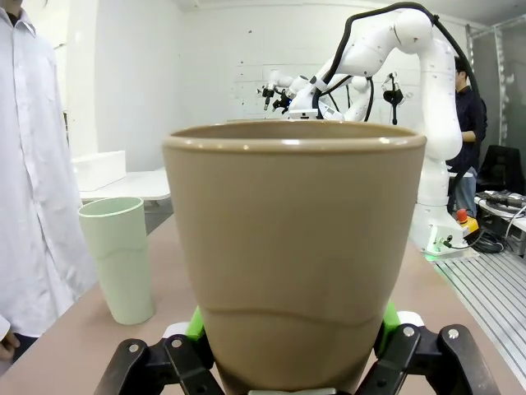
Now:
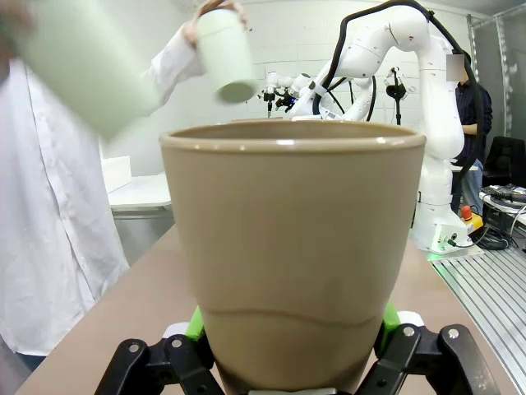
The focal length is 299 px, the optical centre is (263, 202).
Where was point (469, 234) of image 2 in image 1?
[465, 237]
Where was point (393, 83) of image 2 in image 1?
[390, 88]
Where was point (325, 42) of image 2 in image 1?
[323, 46]
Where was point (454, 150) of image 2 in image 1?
[453, 151]
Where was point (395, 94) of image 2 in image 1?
[392, 99]
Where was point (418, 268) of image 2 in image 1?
[417, 268]
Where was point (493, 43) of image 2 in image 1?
[491, 53]
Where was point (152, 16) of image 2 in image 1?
[152, 14]
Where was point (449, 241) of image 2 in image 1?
[445, 242]
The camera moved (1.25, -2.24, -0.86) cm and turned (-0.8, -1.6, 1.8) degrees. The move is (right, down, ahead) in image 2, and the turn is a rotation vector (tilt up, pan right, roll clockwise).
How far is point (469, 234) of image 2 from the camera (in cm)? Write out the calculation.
Same point in image 1: (465, 237)
Lens distortion: too large to triangulate
Estimated depth ≈ 84.5 cm
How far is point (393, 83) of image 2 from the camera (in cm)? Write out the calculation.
Same point in image 1: (390, 88)
Lens distortion: too large to triangulate
Estimated depth ≈ 199.2 cm
